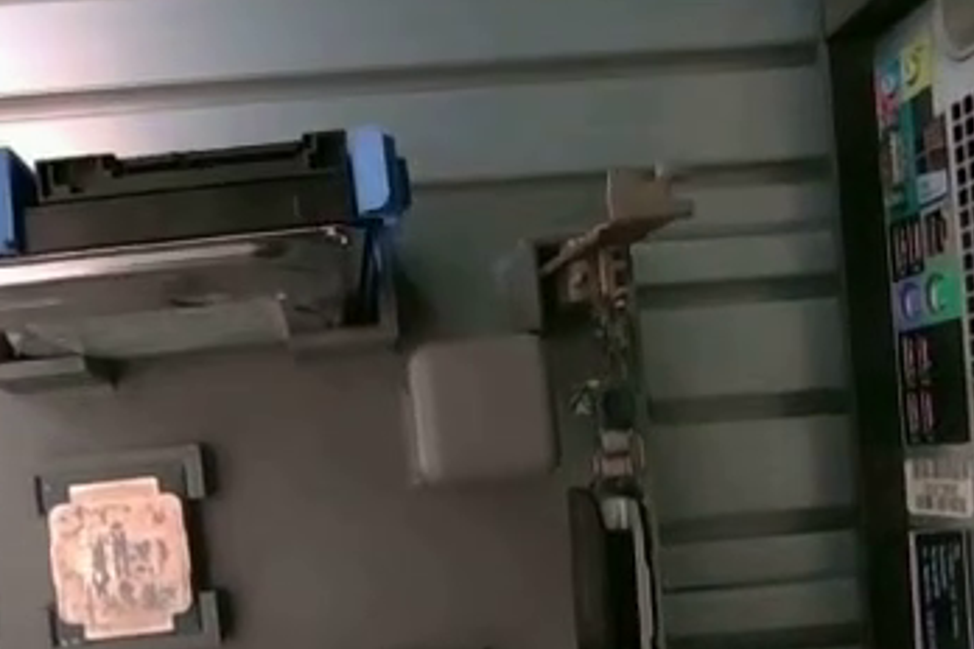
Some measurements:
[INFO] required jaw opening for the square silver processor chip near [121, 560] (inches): 1.7
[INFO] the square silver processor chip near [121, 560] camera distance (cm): 34.8
